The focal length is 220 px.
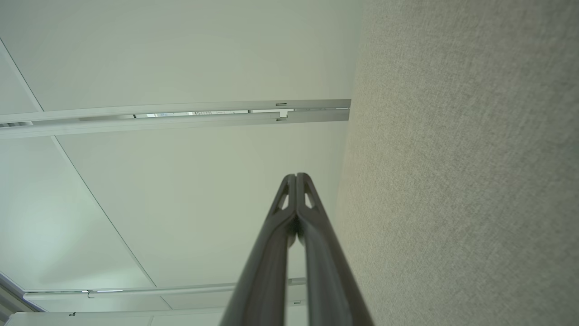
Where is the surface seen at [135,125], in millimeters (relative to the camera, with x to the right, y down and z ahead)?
(-503, -120, 715)

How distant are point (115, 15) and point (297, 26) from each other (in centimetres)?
47.7

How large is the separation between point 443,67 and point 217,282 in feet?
4.591

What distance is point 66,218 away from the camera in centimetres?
90.9

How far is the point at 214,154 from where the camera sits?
0.793m

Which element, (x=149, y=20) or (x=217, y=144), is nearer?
(x=149, y=20)

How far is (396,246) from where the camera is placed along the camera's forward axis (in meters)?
0.240

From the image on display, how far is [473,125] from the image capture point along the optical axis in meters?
0.142

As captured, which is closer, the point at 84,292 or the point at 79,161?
the point at 79,161

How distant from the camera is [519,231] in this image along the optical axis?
0.383 feet

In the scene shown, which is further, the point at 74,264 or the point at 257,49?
the point at 74,264

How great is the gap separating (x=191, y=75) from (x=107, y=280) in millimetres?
1241

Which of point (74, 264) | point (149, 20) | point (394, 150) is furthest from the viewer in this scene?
point (74, 264)

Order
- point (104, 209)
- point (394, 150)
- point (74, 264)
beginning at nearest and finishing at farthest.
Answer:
point (394, 150) → point (104, 209) → point (74, 264)

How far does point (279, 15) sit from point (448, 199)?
0.607m

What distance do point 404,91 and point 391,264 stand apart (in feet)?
0.617

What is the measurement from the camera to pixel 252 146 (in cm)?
78.5

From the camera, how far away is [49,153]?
0.744m

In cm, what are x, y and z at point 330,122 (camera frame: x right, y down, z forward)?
(13.6, -13.3, 75.2)

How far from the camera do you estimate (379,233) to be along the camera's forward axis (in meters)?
0.275

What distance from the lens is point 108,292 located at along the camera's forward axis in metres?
1.220

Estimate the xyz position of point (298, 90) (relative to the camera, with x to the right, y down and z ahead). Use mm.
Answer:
(27, -223, 698)

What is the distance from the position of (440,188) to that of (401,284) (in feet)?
0.406
